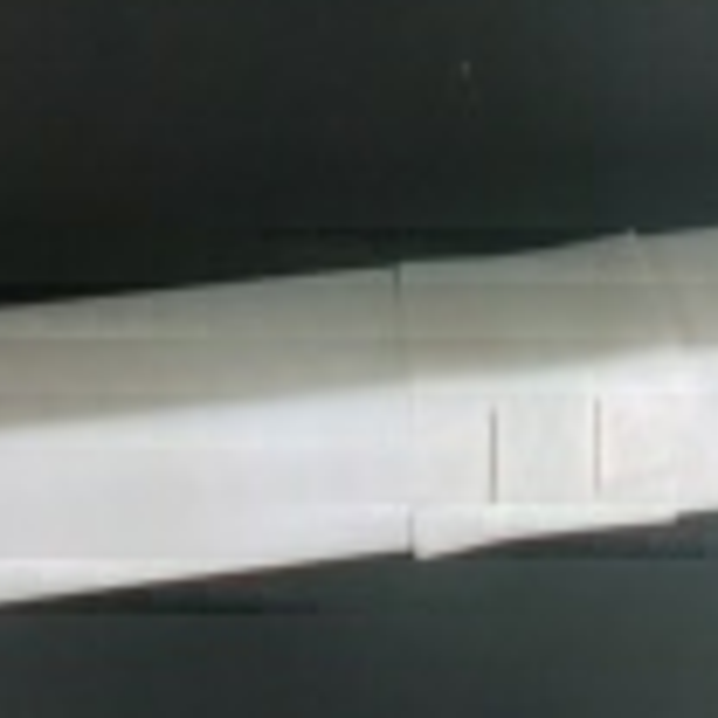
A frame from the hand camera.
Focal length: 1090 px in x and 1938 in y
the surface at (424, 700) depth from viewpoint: 25.8 centimeters
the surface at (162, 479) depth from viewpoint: 20.4 centimeters
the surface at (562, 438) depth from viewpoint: 20.8 centimeters
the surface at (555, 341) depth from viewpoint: 21.0 centimeters
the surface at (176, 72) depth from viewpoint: 21.6 centimeters
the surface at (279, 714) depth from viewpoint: 25.6 centimeters
